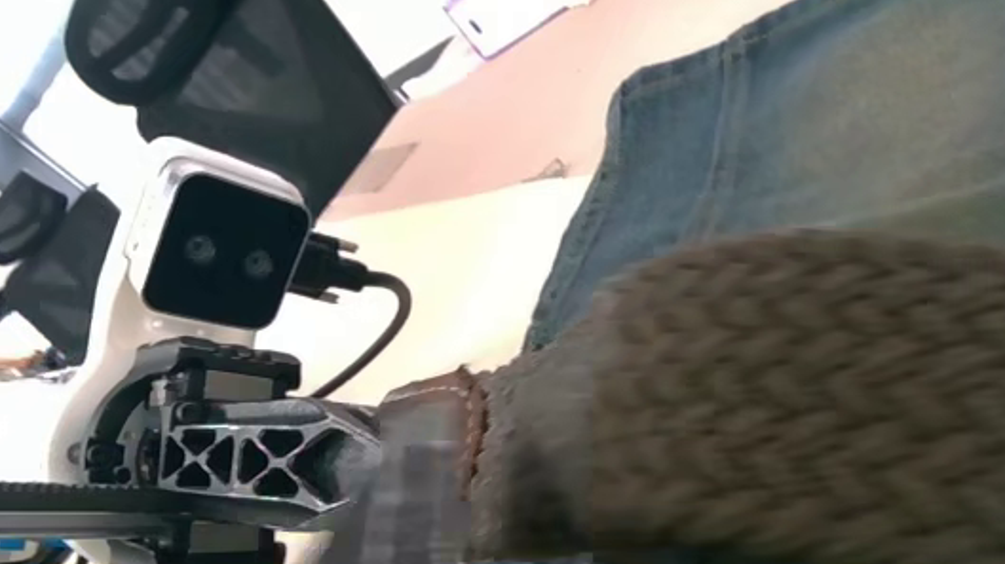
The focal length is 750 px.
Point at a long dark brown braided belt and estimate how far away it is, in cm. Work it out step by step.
Pixel: (833, 405)
Edges: (770, 561), (810, 233)
Apparent span = √((810 − 770)² + (561 − 233)²) = 330 px
Physical span ≈ 3.4 cm
Distance = focal length × physical span / apparent span = 750 × 3.4 / 330 = 7.7 cm
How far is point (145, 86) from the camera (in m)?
1.056
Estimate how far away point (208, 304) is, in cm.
20.6
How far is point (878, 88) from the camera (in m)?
0.268
